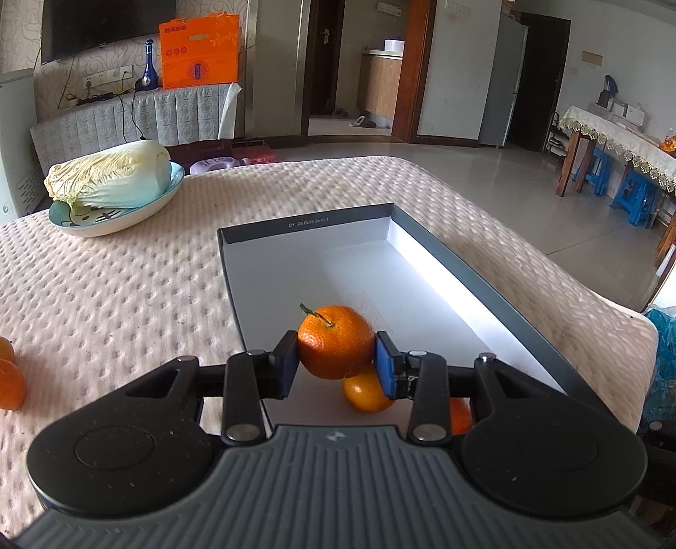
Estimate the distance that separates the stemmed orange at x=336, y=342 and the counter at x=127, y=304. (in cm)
19.9
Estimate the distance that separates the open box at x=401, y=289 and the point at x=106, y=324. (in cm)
25.2
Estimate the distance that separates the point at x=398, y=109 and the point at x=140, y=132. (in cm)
208.3
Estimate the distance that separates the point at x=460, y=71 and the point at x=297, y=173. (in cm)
262.8
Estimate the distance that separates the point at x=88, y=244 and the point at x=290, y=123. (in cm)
196.3
